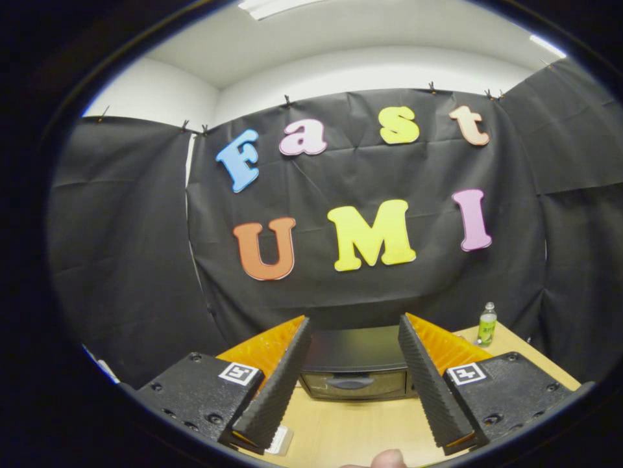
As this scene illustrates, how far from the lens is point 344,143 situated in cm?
90.3

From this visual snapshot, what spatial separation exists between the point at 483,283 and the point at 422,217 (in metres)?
0.48

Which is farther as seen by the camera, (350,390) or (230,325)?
(230,325)

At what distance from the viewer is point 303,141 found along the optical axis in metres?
0.94

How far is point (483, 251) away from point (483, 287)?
205mm

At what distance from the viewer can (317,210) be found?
0.92 meters

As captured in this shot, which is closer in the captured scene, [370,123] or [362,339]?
[362,339]

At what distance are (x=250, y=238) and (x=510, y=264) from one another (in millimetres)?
1284

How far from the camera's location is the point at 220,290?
3.084 feet

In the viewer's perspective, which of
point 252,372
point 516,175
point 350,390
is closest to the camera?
point 252,372

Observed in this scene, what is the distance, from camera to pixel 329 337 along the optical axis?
55.7 cm

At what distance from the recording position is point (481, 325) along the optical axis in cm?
45.4

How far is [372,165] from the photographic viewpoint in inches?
34.30

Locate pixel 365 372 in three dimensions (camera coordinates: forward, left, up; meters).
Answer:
(0.366, -0.100, -0.364)

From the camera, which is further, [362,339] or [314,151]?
[314,151]

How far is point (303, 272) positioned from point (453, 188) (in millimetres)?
812

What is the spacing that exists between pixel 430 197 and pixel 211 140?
132.1cm

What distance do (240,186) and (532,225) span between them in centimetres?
155.0

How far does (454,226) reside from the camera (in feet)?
2.48

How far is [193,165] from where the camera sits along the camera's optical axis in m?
1.05

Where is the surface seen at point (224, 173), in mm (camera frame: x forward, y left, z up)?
(1038, 495, 370)

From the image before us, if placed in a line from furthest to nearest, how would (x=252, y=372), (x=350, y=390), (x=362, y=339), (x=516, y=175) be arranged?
1. (x=516, y=175)
2. (x=362, y=339)
3. (x=350, y=390)
4. (x=252, y=372)

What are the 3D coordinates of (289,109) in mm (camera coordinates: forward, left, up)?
(982, 175, 801)
